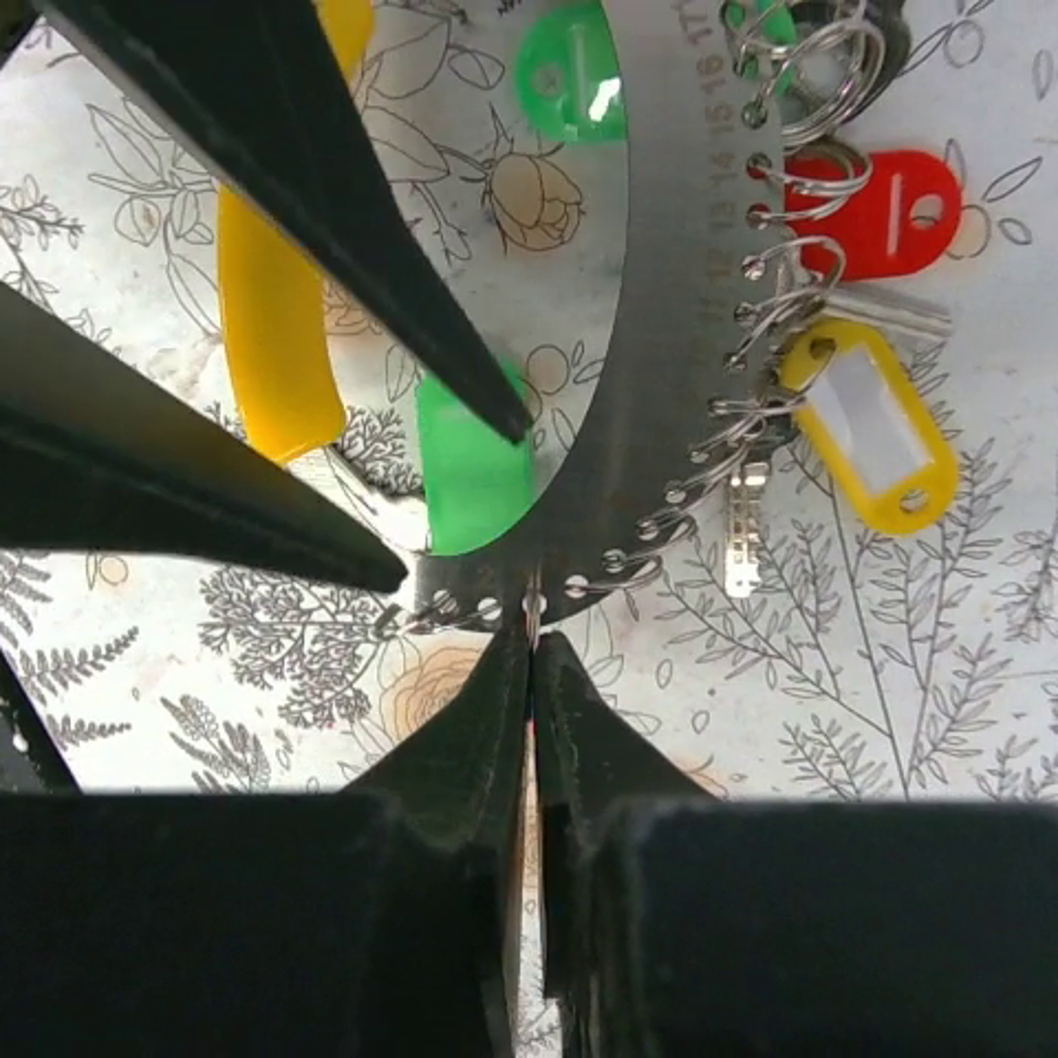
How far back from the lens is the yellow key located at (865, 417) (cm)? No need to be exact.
The yellow key located at (865, 417) appears at a camera distance of 17 centimetres.

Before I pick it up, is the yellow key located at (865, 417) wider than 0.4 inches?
yes

